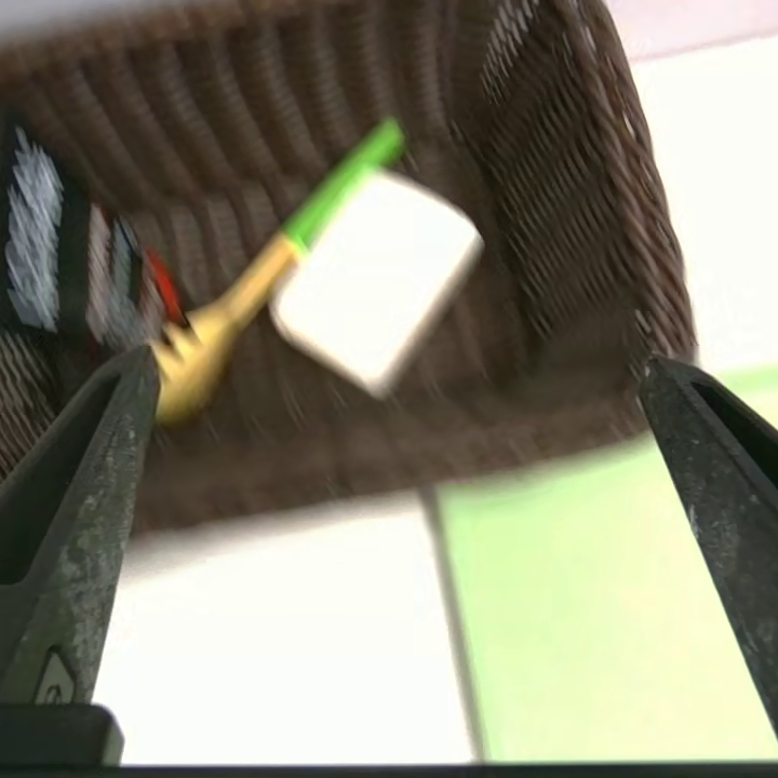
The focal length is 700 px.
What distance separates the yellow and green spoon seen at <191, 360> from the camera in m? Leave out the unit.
0.295
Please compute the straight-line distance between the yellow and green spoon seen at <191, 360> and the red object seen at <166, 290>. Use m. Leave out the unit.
0.033
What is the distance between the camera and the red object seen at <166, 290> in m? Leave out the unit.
0.299
